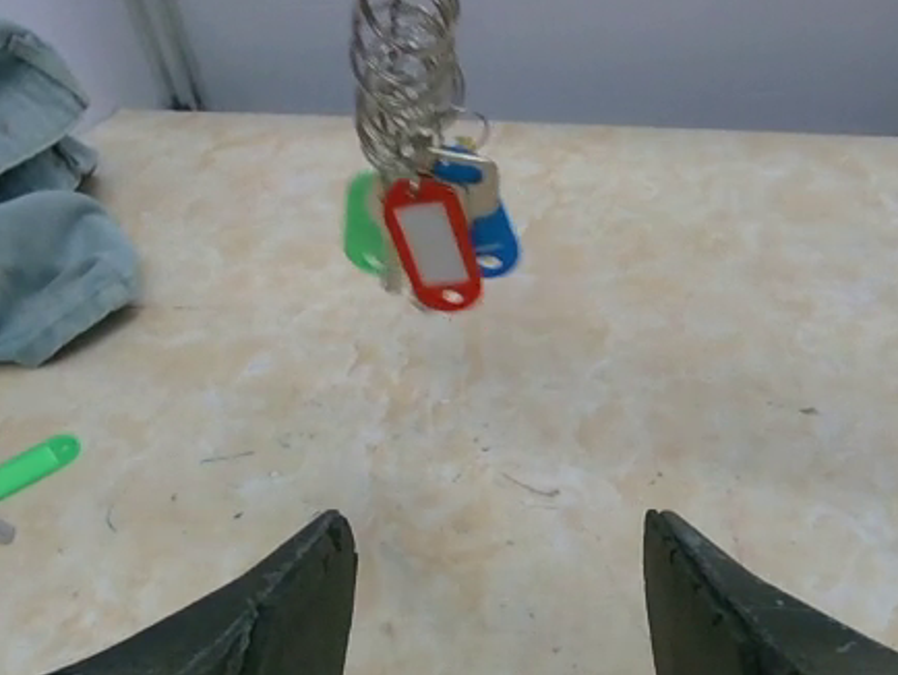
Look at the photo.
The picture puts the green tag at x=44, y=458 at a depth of 0.382 m.
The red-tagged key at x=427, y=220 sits 0.226 m from the camera.
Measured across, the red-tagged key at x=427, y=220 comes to 0.023 m.
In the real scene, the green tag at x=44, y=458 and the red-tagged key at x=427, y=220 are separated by 0.260 m, point to point.
